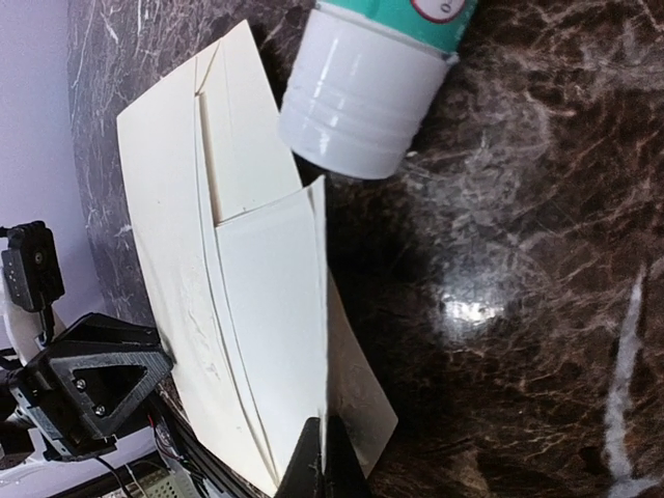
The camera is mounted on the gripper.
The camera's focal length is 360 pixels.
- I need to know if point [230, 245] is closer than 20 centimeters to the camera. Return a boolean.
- true
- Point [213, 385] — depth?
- approx. 16.2 centimeters
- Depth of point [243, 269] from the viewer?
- approx. 11.3 centimeters
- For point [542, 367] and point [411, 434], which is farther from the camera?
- point [411, 434]
